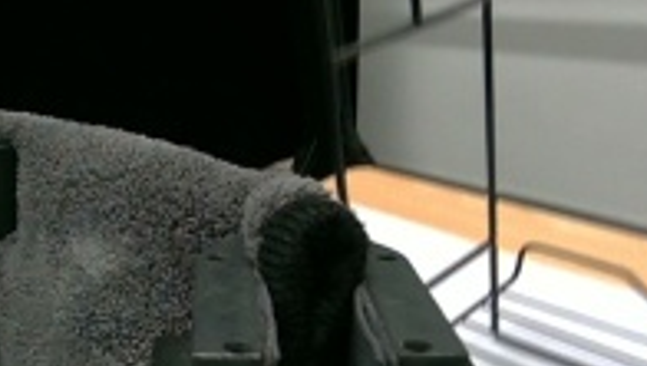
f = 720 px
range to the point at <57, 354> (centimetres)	15
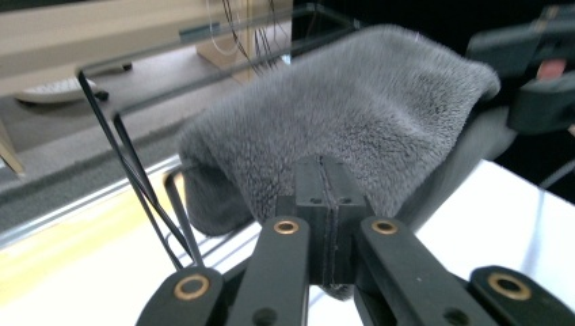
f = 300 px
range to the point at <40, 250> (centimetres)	37
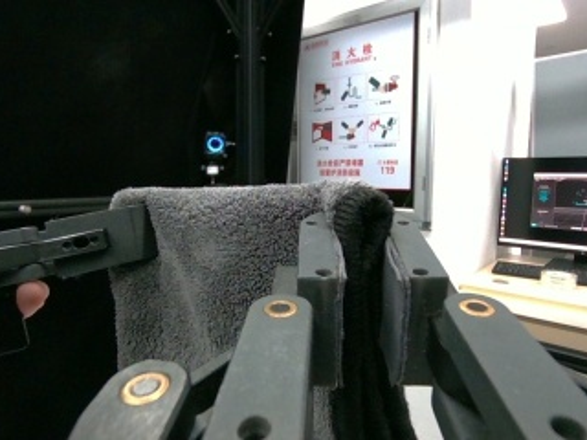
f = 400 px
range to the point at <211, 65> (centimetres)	146
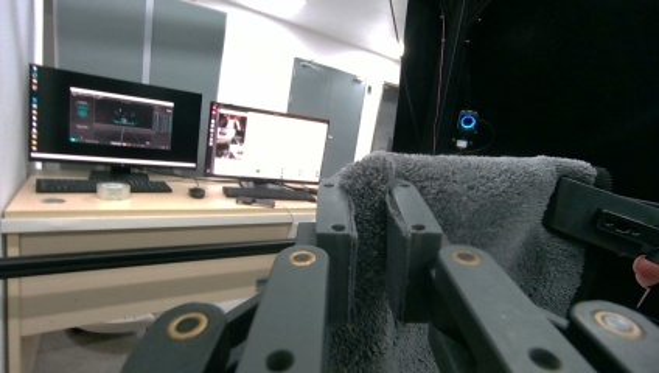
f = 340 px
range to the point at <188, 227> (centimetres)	123
